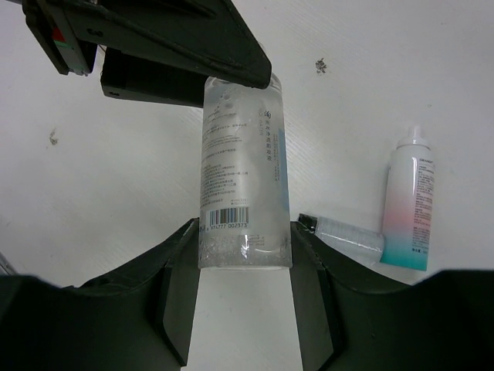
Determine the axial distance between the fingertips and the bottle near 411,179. About 12.4 cm
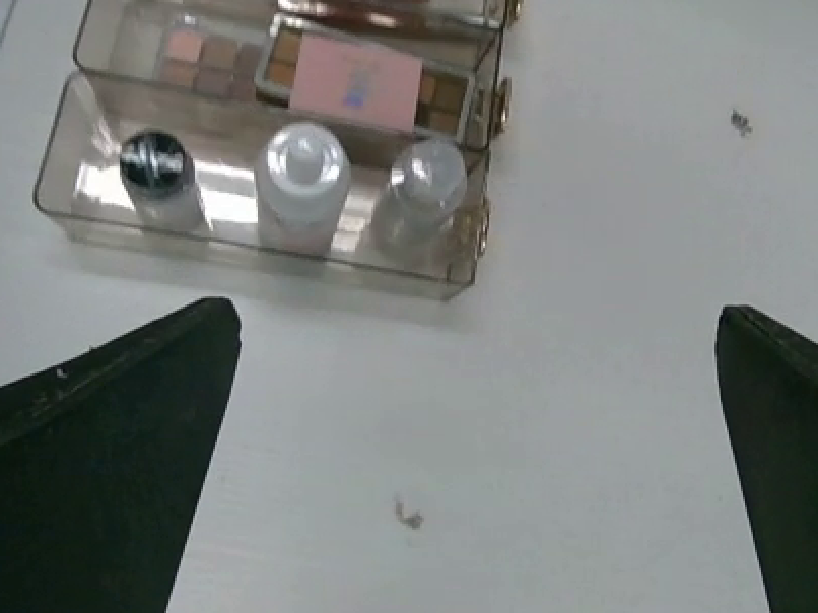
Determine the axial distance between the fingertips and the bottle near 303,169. About 15.2 cm
